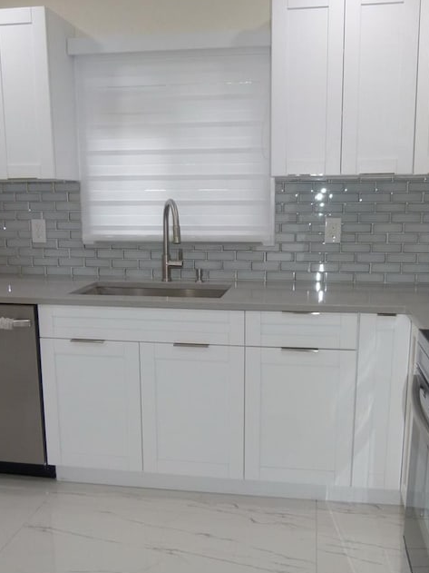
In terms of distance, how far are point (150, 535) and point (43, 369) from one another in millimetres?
885

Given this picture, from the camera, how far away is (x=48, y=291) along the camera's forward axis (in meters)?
2.73

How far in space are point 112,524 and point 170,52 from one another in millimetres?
2216

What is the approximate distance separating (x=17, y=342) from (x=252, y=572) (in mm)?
1413

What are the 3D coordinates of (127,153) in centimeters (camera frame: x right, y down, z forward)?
(-45, -69, 305)

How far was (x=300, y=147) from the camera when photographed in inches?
101

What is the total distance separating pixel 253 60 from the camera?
9.42ft

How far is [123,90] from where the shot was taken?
3.01 m

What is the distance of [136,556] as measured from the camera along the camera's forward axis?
2152mm

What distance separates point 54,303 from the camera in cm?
258

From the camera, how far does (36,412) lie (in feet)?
8.75

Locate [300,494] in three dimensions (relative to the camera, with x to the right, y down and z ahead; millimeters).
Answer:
(386, 931, 2546)

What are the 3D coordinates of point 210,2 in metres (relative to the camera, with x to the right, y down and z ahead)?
(-0.02, -1.37, 2.88)

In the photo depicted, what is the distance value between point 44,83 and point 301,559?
2.33 metres

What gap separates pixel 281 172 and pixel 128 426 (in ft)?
4.35

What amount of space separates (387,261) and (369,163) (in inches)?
21.7

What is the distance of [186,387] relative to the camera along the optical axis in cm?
252

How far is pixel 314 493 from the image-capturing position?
2531 millimetres
